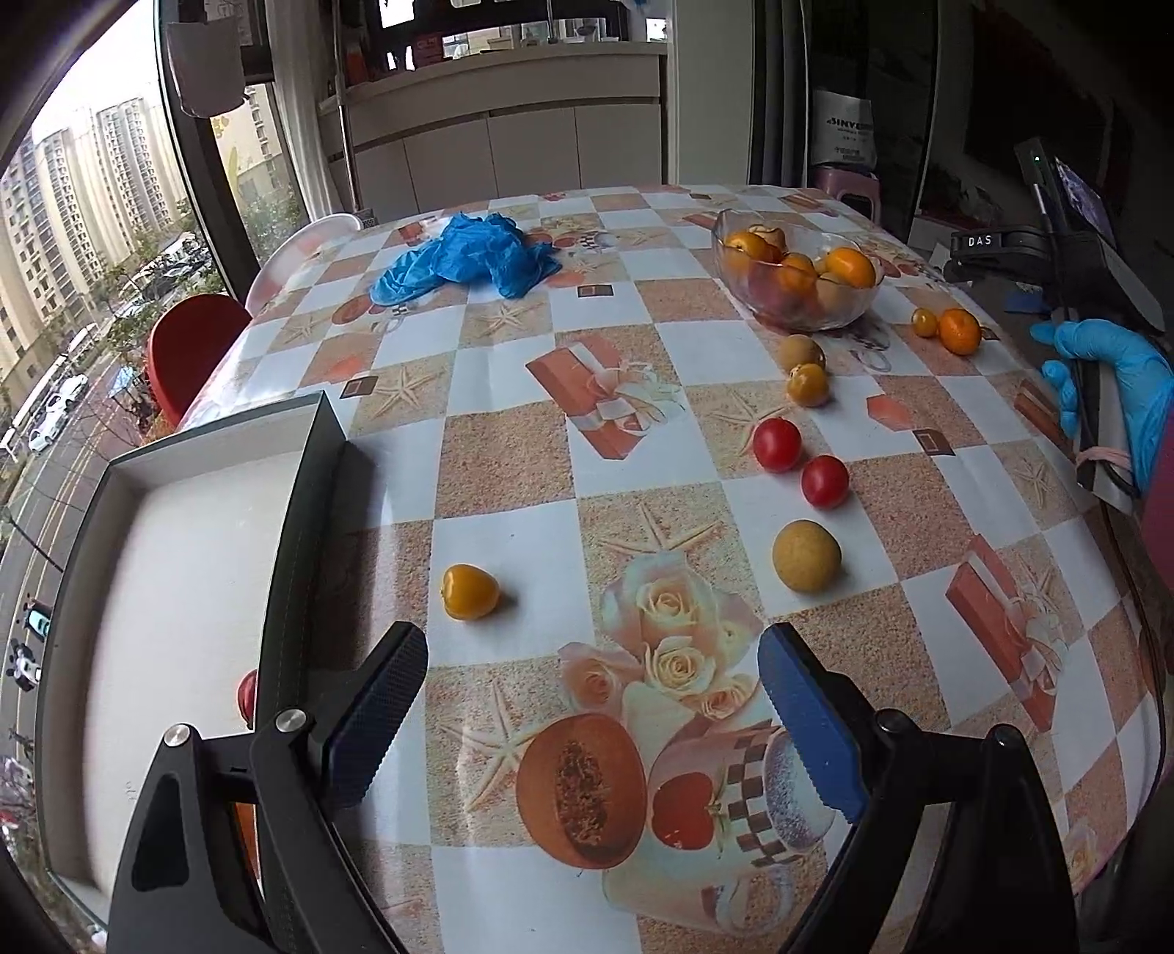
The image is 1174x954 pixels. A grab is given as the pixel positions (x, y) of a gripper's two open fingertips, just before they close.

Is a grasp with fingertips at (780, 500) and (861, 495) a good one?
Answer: Yes

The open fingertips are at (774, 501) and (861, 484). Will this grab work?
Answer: Yes

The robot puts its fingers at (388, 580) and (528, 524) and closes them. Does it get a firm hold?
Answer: No

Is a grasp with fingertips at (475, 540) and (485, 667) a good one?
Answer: Yes

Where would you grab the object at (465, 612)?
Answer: [[426, 633], [522, 569]]

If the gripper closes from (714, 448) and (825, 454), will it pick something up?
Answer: Yes

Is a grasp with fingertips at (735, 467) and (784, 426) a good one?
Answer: Yes

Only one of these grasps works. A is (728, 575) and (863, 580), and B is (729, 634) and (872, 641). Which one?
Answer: A

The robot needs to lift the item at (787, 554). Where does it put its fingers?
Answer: [[764, 528], [831, 610]]

